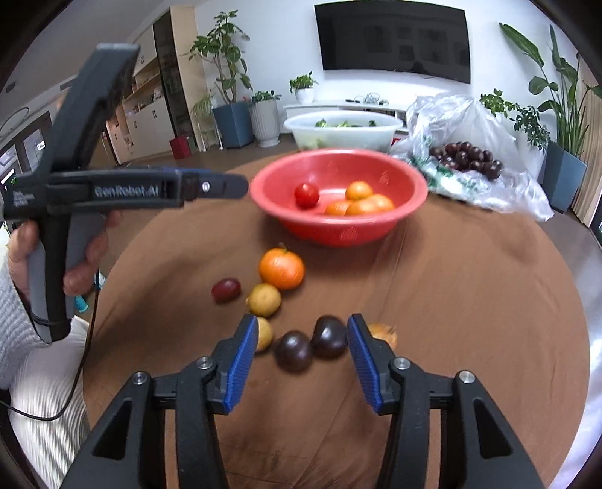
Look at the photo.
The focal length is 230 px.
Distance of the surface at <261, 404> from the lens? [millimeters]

Approx. 134 millimeters.

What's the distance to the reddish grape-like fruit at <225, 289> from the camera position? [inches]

Approx. 7.7 inches.

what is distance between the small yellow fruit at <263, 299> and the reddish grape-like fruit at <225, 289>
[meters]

Approx. 0.043 meters.

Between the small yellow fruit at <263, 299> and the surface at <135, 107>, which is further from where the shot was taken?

The surface at <135, 107>.

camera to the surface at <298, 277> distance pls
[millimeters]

Approx. 192 millimeters.

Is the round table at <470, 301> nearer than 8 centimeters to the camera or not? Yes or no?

No.

